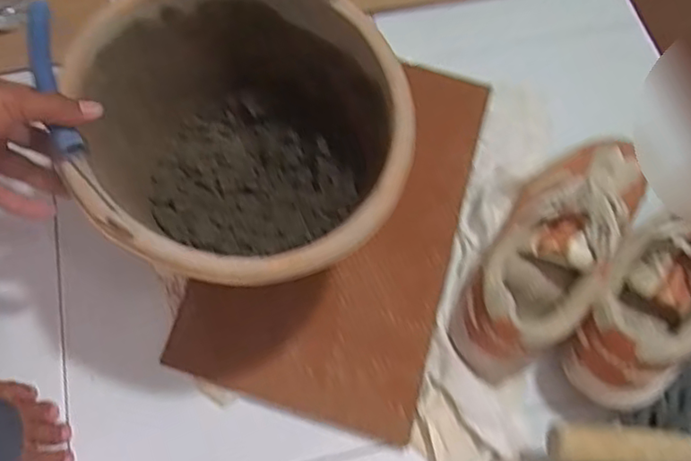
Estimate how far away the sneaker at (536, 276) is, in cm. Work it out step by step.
Edges: (627, 141), (482, 380)
Physical size across the view ≈ 27.2 cm
Size in the image = √((627 - 482)² + (380 - 141)²) = 280 px
Focal length ≈ 610 px
Distance from the camera = focal length × physical size / size in the image = 610 × 27.2 / 280 = 59.3 cm
